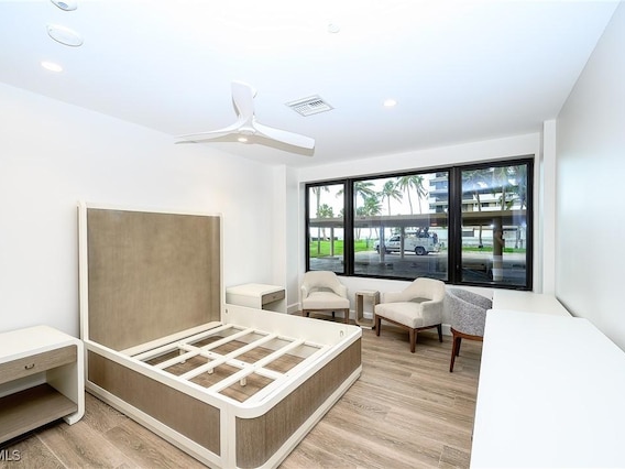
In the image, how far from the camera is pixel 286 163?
198 inches

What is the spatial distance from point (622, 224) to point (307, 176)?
424 cm

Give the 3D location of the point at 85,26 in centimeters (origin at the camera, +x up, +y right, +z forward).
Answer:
(117, -129, 168)

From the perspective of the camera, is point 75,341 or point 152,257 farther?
point 152,257

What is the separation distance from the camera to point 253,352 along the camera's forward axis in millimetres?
3538

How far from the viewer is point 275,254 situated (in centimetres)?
524

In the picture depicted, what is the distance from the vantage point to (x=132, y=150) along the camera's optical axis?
10.6 feet

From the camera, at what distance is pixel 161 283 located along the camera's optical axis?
334 cm

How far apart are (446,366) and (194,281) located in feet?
9.79

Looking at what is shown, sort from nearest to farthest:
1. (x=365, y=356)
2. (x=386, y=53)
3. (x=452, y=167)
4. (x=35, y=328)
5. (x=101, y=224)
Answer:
(x=386, y=53), (x=35, y=328), (x=101, y=224), (x=365, y=356), (x=452, y=167)

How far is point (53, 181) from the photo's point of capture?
8.55 feet

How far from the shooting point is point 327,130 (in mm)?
3451

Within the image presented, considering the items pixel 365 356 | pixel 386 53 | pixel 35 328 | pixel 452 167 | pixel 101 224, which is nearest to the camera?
pixel 386 53

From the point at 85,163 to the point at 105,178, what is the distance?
0.21 metres

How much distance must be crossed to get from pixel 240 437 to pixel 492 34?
2713 millimetres

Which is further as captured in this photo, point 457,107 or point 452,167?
point 452,167

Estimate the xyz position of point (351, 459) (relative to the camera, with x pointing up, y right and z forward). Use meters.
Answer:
(-1.39, 0.24, 1.93)

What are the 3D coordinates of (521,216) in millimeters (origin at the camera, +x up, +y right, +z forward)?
(227, 2615, 4041)

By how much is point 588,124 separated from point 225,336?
3945 millimetres

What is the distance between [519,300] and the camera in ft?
9.31

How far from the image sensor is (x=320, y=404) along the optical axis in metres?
2.34

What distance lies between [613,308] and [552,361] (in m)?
0.73

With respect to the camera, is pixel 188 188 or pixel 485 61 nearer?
pixel 485 61
